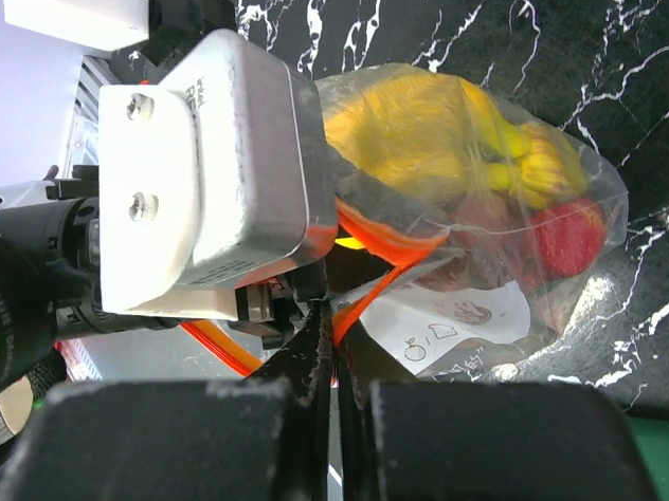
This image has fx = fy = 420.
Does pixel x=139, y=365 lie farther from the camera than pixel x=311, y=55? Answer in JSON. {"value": true}
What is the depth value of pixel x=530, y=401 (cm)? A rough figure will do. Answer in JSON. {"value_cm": 3}
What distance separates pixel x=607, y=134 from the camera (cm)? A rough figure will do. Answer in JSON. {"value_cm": 25}
